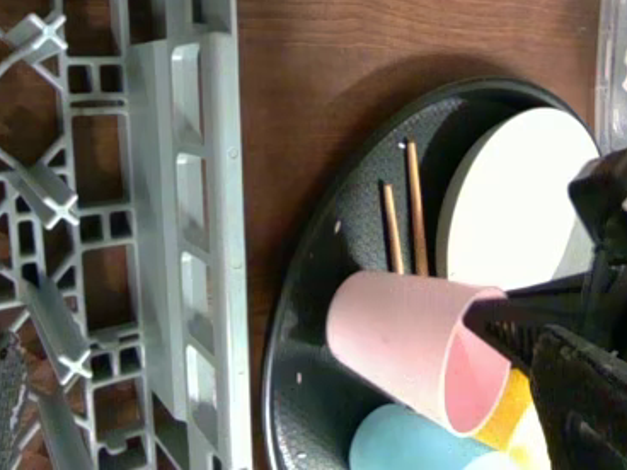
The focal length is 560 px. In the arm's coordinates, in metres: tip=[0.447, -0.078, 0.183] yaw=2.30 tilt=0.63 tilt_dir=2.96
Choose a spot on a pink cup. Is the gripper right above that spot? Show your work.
Pink cup: at (401, 341)
Spot straight below the gripper: (79, 207)
Gap right in the picture ≈ 0.151 m
Gap up in the picture ≈ -0.074 m
Picture right, in the arm's axes = (cos(yaw), sin(yaw)) = (cos(2.30), sin(2.30)) = (-0.666, 0.746)
Picture up, in the arm's axes = (-sin(yaw), cos(yaw)) = (-0.746, -0.666)
Move = gap right × picture right + gap up × picture up = 0.151 × (-0.666, 0.746) + (-0.074) × (-0.746, -0.666) = (-0.045, 0.162) m
New position = tip + move = (0.447, -0.078) + (-0.045, 0.162) = (0.402, 0.084) m
Distance to move = √((-0.045)² + 0.162²) = 0.168 m
Lined up (within 0.02 m)? 0.168 ≥ 0.02, so no
